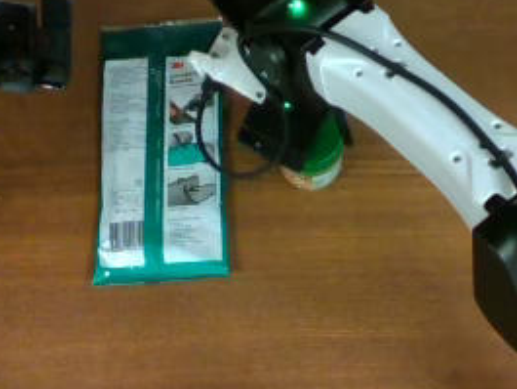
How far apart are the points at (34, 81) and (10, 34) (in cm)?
3.7
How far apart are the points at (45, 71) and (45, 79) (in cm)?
0.6
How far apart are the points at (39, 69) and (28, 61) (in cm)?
2.4
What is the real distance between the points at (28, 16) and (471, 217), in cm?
32.9
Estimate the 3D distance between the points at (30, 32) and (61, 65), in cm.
3.9
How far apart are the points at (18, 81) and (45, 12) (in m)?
0.05
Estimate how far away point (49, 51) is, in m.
0.65
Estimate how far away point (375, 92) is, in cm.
57.7
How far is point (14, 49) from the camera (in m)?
0.62
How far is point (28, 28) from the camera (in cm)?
61.8
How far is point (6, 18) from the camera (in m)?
0.61
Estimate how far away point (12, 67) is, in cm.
62.8
